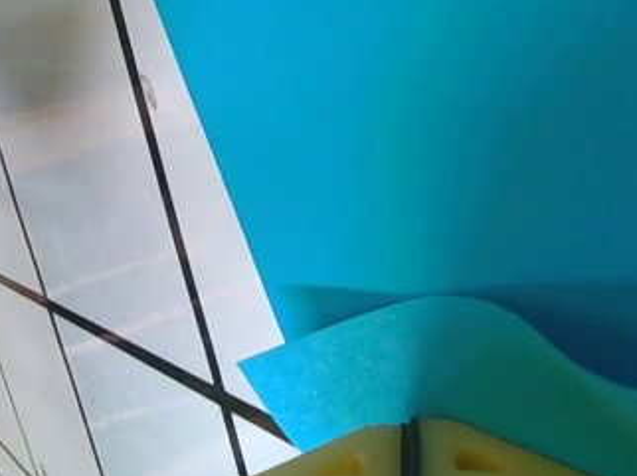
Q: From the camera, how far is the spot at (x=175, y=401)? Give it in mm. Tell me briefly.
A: In this image, the depth of the spot at (x=175, y=401) is roughly 167 millimeters.
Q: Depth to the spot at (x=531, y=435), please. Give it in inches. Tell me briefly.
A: The depth of the spot at (x=531, y=435) is 3.1 inches.
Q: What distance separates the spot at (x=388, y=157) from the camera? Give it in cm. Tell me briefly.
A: The distance from the camera to the spot at (x=388, y=157) is 8.3 centimeters.
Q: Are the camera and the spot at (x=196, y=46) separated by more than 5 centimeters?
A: Yes
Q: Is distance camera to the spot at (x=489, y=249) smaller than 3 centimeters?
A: No
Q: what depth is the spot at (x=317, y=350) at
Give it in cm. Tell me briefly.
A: The camera sees the spot at (x=317, y=350) at a depth of 10.5 centimeters.
